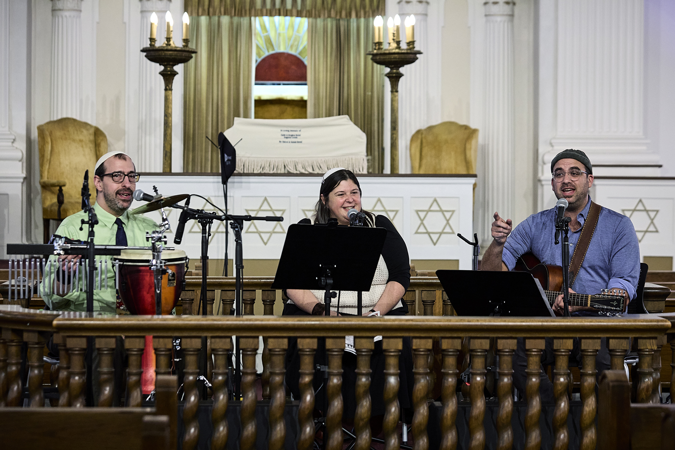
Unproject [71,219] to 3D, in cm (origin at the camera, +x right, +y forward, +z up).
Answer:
(-144, 384, 3)

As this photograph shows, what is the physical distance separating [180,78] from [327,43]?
254 centimetres

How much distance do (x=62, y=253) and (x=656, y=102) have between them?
8086 mm

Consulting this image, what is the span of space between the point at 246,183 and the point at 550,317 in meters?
4.66

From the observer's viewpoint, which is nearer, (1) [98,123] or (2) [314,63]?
(1) [98,123]

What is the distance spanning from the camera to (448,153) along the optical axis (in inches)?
346

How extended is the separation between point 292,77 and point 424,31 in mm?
2773

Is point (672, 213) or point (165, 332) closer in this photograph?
point (165, 332)

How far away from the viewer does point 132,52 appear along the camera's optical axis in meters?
9.10

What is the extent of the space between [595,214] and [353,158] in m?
4.89

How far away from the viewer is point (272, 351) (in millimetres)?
2510

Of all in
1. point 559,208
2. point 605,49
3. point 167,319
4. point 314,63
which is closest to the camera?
point 167,319

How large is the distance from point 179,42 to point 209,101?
57.3 inches

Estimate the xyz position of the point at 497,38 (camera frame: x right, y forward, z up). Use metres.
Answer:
(2.06, 9.13, 2.40)

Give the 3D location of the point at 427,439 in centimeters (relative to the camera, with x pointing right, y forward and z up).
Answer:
(32, 249, -76)

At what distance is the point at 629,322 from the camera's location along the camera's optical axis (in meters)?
2.52

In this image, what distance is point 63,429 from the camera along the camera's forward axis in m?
1.43

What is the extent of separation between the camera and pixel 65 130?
8.43 meters

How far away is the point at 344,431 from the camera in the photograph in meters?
3.06

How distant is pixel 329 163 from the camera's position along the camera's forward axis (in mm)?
8367

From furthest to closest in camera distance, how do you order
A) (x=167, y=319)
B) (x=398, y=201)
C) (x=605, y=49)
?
(x=605, y=49) → (x=398, y=201) → (x=167, y=319)

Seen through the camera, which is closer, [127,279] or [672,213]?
[127,279]

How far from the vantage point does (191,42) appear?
10289 mm
